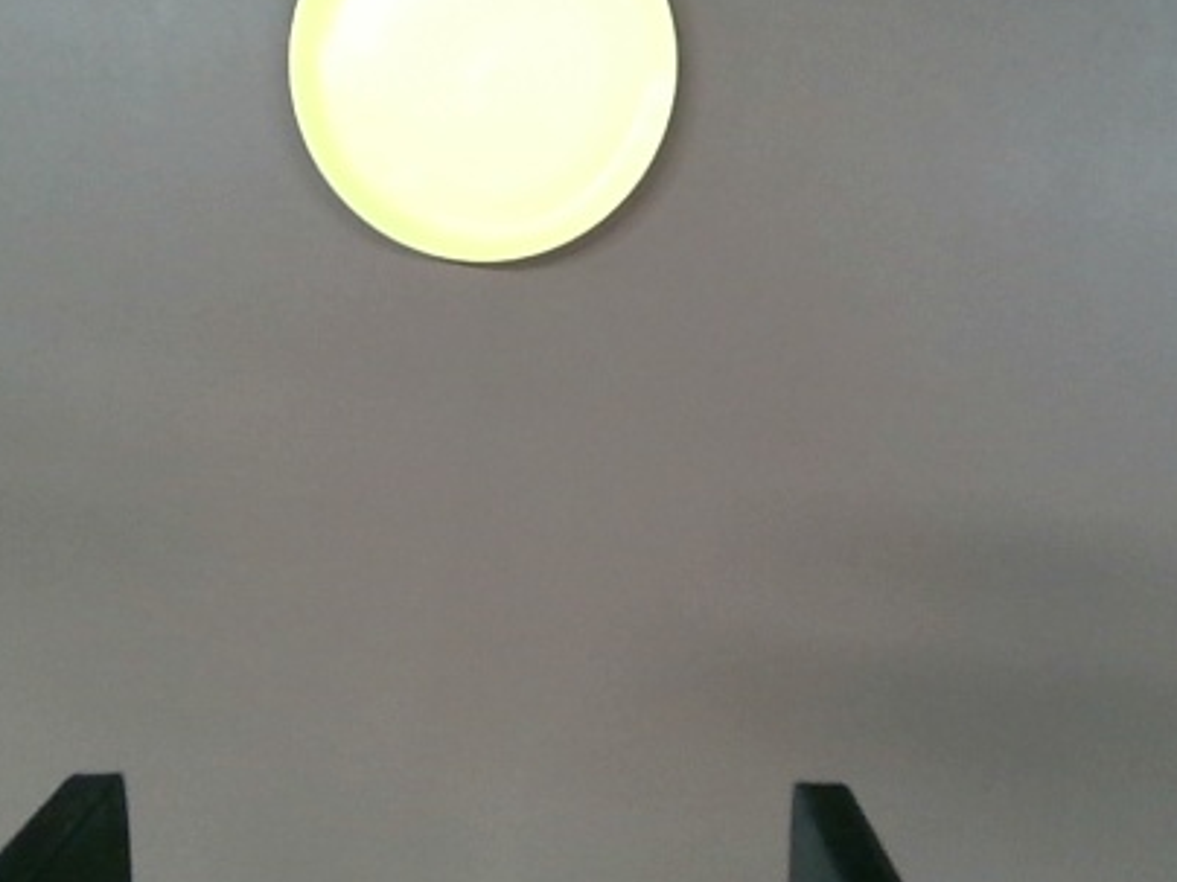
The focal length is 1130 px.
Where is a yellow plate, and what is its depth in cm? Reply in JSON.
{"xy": [485, 24], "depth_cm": 54.7}
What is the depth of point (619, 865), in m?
0.616
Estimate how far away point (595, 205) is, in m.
0.553
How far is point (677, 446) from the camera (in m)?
0.578
